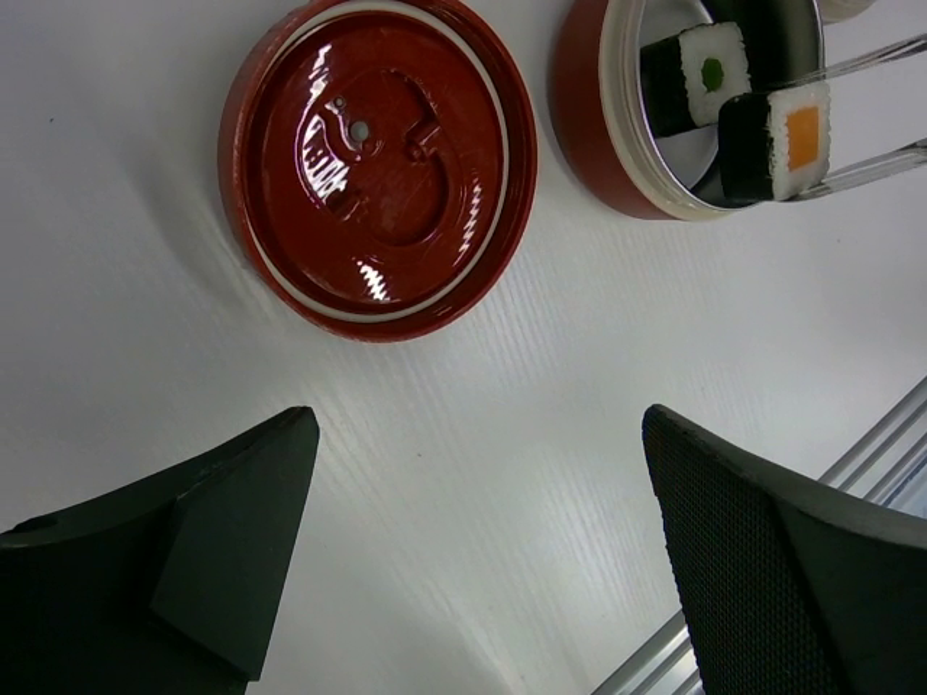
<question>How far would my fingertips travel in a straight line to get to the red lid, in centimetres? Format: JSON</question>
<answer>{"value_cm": 10.3}</answer>
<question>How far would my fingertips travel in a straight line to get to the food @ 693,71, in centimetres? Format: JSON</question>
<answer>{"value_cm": 19.1}</answer>
